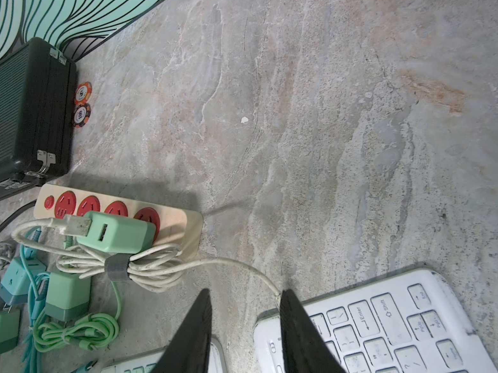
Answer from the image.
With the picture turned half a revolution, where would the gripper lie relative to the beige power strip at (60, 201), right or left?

Left

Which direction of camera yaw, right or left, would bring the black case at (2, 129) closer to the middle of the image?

Left

